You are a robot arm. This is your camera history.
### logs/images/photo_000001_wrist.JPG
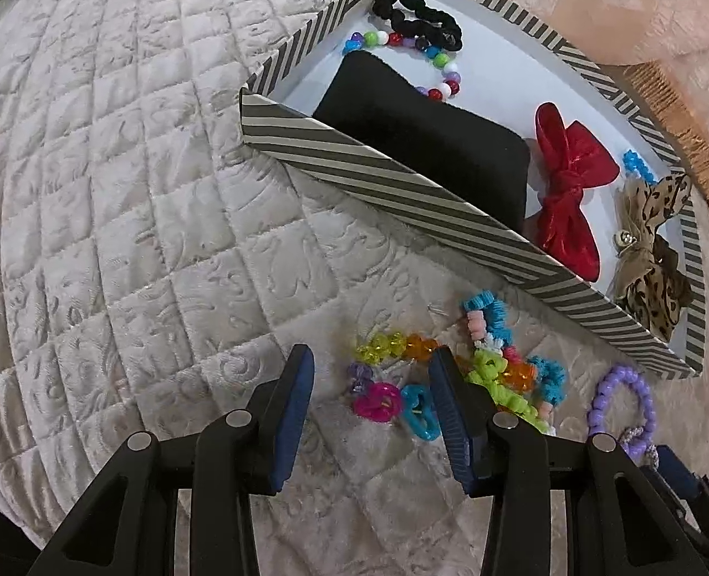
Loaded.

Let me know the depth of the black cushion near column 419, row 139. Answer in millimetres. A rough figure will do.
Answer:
~127 millimeters
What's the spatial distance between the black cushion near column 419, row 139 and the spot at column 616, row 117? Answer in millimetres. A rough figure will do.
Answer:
~261 millimeters
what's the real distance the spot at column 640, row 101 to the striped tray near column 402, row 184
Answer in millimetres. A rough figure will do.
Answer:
~401 millimeters
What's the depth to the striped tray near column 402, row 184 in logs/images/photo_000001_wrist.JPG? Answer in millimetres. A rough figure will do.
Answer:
~121 millimeters
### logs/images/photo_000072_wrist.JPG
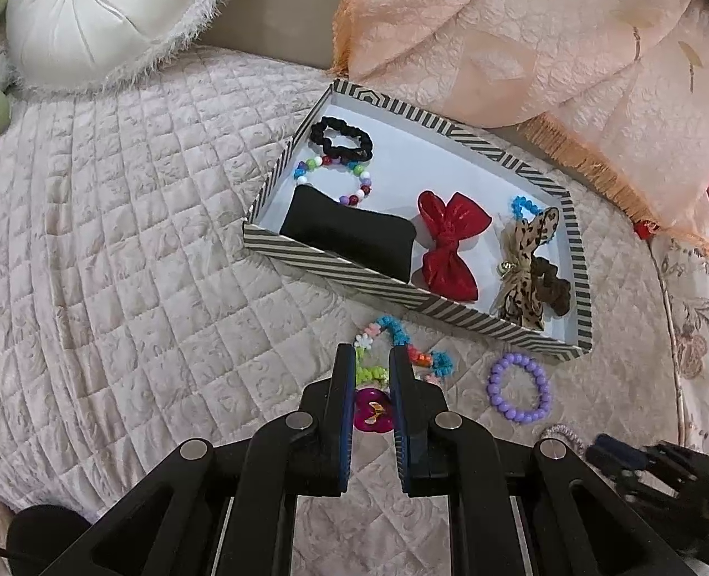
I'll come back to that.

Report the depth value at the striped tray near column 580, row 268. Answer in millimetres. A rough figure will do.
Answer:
~326 millimeters
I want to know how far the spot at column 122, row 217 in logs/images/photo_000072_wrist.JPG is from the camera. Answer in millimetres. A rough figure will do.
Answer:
~242 millimeters
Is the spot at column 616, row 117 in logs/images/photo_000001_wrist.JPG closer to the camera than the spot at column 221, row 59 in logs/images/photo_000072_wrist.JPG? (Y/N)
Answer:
Y
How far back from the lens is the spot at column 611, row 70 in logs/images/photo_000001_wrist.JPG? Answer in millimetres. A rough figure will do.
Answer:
~247 millimeters
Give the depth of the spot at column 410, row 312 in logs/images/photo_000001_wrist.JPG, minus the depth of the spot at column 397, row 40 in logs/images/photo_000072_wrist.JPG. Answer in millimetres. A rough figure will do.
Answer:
-206 millimeters
